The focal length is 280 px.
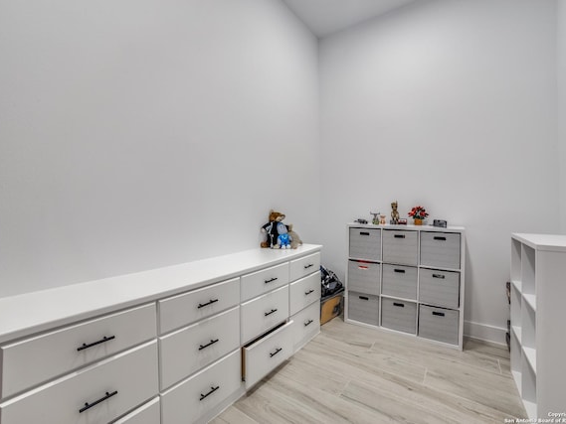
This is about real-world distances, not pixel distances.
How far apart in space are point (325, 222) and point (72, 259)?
8.28 ft

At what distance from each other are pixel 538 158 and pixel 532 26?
3.46 feet

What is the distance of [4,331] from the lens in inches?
33.3

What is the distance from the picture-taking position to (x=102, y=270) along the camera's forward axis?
1459mm

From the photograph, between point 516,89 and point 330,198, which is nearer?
point 516,89

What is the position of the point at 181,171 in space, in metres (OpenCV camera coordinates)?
(-0.67, -0.27, 1.84)

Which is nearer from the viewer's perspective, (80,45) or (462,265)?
(80,45)

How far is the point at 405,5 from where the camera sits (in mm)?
2823

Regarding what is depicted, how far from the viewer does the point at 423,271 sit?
2.46 m

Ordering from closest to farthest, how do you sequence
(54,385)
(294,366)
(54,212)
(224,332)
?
(54,385), (54,212), (224,332), (294,366)

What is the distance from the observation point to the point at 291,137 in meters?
2.94

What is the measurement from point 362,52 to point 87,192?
2.97 m

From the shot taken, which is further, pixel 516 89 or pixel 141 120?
pixel 516 89

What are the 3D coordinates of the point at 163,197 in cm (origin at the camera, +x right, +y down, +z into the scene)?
(-75, -9, 174)

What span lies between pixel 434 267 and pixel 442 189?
2.44 feet

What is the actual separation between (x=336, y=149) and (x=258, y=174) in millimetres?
1198

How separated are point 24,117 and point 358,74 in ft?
9.60

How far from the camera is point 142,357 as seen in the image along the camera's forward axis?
3.88 feet

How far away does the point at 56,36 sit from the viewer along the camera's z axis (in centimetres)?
128

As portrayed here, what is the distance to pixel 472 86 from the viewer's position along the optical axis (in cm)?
253

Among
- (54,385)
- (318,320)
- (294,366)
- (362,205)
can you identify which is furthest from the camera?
(362,205)

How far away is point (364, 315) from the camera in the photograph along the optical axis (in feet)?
9.00

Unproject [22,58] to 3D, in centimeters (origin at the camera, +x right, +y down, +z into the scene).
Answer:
(-114, -67, 118)
